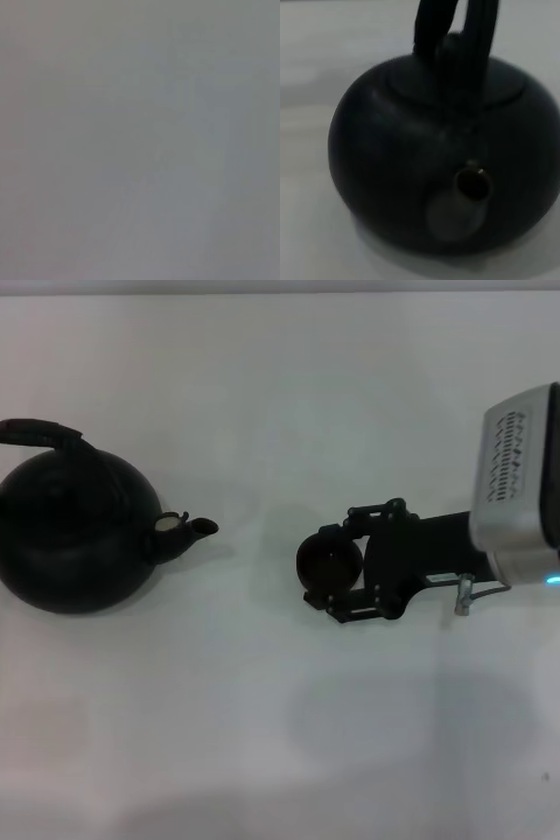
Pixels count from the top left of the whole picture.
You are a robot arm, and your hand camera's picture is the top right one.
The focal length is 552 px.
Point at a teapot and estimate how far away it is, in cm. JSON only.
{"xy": [448, 161], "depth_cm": 24.5}
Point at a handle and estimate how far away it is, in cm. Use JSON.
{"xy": [478, 38], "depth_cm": 23.4}
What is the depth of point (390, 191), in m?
0.259
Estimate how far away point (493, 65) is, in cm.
28.6
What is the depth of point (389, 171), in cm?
25.7
